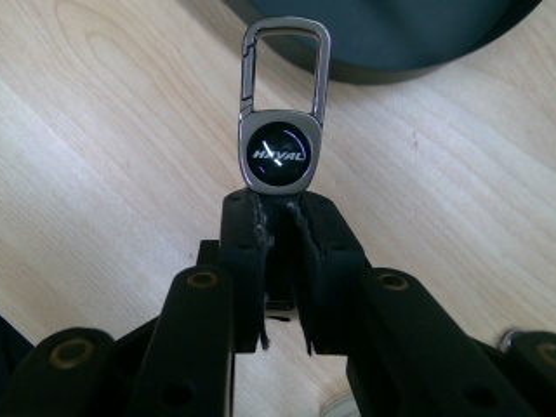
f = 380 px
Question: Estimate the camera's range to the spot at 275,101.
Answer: ~185 mm

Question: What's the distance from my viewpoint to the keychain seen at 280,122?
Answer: ~79 mm

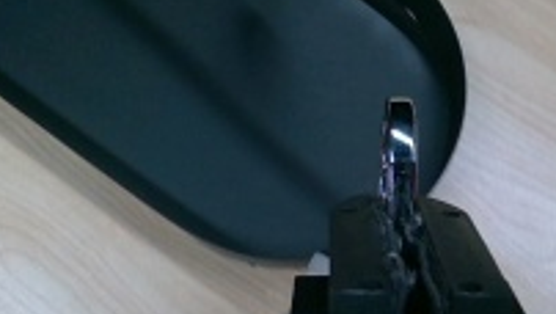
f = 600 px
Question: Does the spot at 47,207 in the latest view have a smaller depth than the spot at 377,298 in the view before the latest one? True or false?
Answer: false

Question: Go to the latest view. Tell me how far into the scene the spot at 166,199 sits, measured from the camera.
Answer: ~278 mm

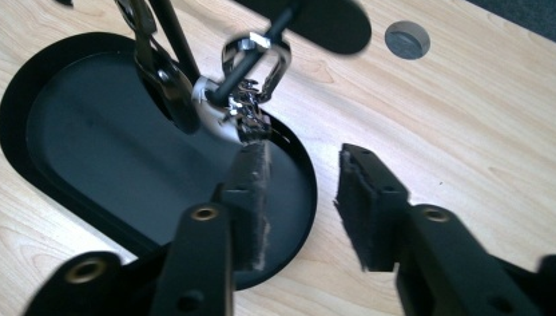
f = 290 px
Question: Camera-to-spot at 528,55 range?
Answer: ~315 mm

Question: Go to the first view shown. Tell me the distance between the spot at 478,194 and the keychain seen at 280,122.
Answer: ~156 mm

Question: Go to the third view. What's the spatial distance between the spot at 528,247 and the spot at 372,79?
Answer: ~211 mm

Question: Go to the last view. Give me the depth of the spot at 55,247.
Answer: ~250 mm

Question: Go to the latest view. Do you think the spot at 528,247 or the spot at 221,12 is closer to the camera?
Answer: the spot at 528,247

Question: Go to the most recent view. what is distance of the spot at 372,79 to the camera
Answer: ~300 mm

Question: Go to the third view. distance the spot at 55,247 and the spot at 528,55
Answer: ~508 mm

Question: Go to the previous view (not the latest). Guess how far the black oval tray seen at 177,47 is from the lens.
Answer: ~300 mm

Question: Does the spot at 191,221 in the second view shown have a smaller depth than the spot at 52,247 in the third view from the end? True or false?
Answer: false

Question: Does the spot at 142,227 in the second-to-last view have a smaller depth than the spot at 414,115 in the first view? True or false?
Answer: false

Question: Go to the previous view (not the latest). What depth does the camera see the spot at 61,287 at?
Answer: ~271 mm

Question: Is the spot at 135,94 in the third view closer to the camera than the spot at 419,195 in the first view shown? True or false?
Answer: false

